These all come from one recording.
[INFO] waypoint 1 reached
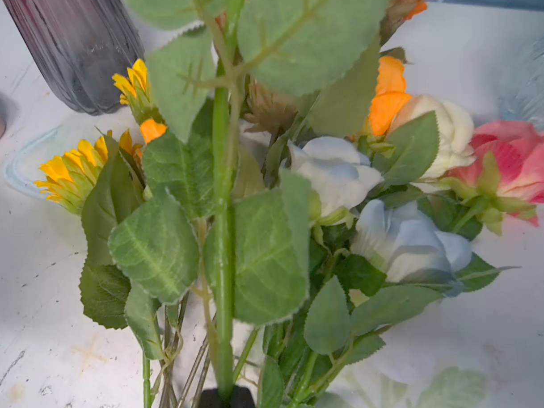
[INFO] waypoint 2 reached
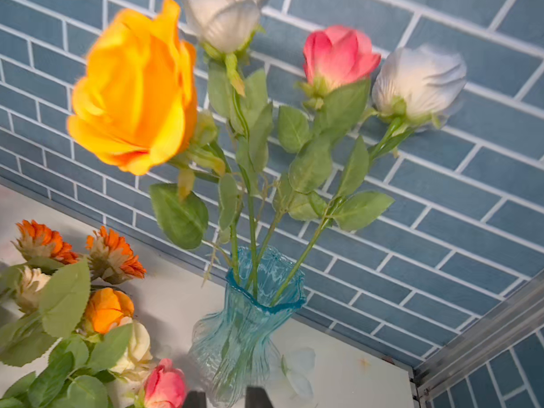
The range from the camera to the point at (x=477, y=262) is 0.469m.
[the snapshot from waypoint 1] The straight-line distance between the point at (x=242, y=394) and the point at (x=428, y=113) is 0.234m.
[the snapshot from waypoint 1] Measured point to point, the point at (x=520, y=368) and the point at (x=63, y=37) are 0.425m apart.
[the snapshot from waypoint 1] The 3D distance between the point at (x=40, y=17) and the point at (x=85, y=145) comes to 0.102m.
